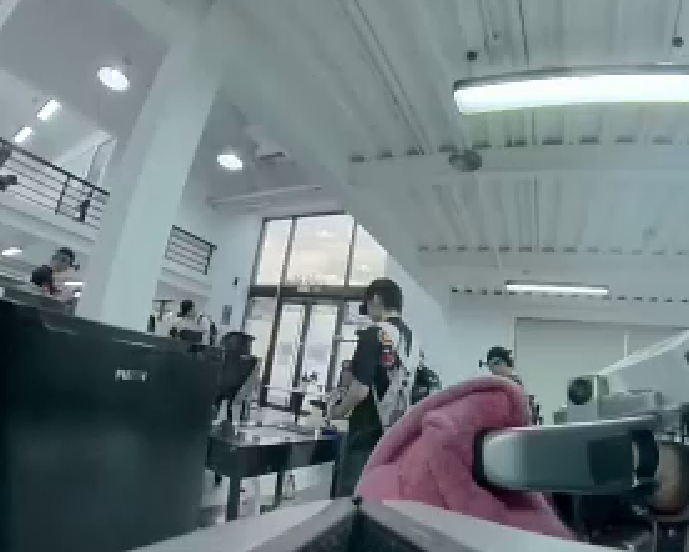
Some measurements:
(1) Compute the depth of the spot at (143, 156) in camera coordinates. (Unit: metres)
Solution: Depth: 1.470m.
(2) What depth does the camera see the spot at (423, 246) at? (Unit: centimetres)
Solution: Around 456.9cm.
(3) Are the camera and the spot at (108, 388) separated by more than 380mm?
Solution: Yes
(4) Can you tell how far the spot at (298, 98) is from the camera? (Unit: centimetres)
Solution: 236.5cm from the camera.
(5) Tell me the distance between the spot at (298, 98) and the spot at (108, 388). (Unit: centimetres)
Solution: About 228.9cm, straight-line.
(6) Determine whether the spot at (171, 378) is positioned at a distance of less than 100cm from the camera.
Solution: Yes
